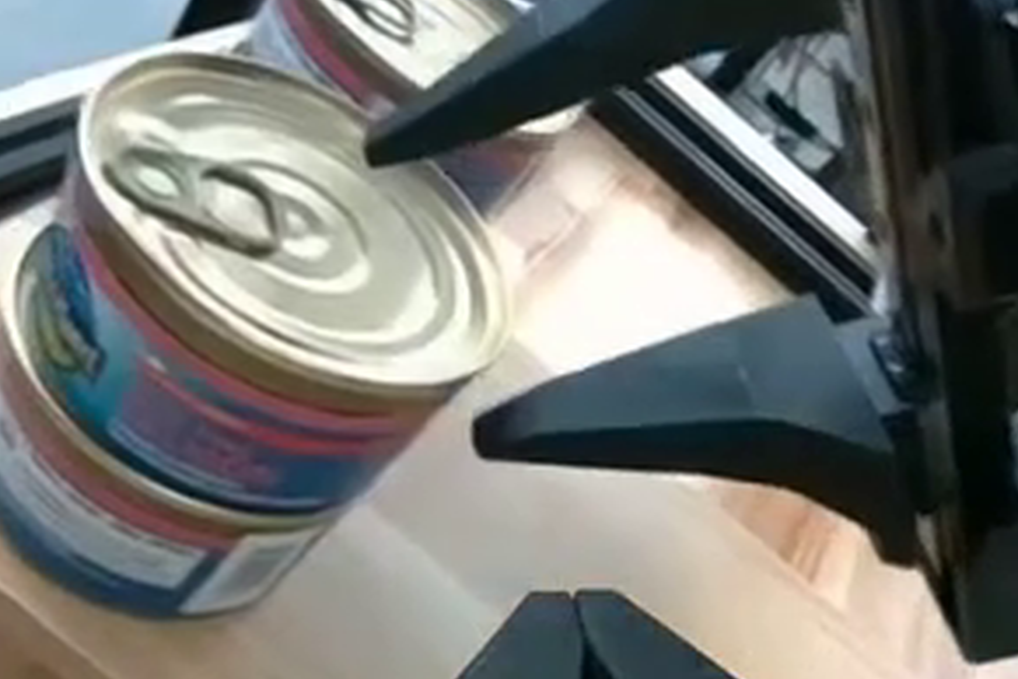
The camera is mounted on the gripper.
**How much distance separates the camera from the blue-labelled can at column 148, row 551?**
It's roughly 22.0 cm from the lens.

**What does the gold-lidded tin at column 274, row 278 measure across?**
Close to 7.5 cm.

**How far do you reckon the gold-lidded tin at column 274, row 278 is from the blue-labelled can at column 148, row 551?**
Estimated: 6.1 cm.

